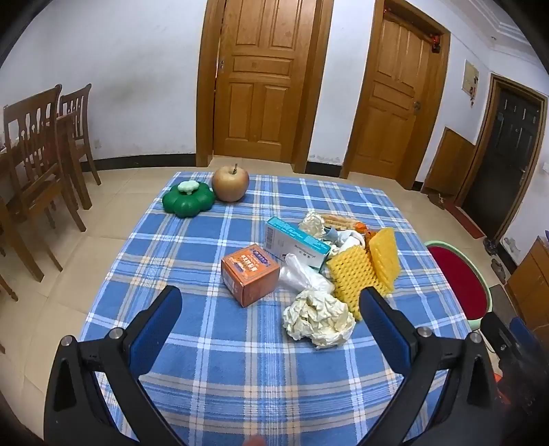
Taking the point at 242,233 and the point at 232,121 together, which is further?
the point at 232,121

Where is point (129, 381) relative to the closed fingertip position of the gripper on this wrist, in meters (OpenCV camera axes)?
(-0.041, 0.010, -0.093)

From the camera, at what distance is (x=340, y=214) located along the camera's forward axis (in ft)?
1.311

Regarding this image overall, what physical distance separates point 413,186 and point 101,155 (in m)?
3.451

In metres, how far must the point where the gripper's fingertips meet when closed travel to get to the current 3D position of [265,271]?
0.085

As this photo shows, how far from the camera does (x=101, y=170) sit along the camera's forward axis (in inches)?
63.86

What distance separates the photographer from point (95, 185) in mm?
1400

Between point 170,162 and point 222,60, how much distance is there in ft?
3.483

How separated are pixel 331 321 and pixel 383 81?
2.245 meters

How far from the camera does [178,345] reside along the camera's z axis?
0.173m

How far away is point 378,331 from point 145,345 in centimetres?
10.0

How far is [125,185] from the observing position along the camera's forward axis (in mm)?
1449

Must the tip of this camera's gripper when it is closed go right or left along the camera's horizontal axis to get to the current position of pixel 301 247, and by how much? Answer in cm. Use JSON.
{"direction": "right", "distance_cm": 3.5}

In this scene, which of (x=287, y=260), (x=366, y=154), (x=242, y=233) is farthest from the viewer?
(x=366, y=154)

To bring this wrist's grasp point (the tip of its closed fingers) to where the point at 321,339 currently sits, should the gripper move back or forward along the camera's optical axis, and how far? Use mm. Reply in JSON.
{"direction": "forward", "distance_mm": 46}

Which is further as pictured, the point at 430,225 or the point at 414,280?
the point at 430,225

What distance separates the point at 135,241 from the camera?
0.905ft

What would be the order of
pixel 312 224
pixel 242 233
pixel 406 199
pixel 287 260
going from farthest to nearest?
pixel 406 199 > pixel 242 233 > pixel 312 224 > pixel 287 260

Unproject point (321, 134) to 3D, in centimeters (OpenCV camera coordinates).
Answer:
(42.6, -80.1, 166.8)

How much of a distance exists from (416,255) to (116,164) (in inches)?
92.12

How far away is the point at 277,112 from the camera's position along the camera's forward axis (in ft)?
5.649

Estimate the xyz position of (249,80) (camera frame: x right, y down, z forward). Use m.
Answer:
(-0.199, -1.303, 1.538)

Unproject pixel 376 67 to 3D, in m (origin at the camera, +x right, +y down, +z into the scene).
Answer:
(0.994, -1.515, 1.394)

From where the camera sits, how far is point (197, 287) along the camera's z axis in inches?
9.26

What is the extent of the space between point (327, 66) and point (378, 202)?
1467 millimetres

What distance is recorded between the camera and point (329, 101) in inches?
58.07
